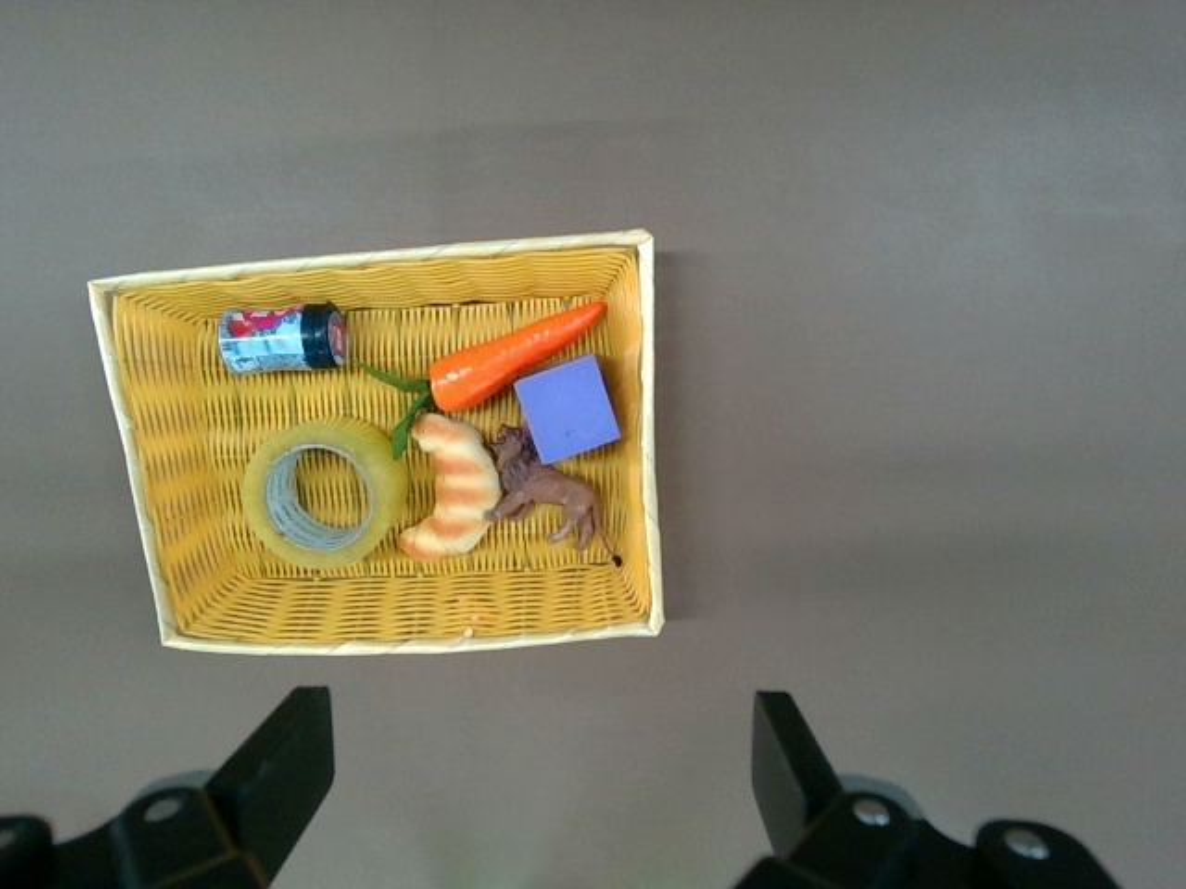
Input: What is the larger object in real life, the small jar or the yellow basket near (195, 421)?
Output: The yellow basket.
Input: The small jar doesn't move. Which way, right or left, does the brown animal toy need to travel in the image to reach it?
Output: Left.
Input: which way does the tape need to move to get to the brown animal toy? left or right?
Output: Right.
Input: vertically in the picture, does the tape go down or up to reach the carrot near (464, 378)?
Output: Up.
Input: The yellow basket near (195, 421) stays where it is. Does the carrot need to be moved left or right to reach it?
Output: Left.
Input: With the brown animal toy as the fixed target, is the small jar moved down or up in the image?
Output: Down.
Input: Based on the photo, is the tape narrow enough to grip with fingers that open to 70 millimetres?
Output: Nope.
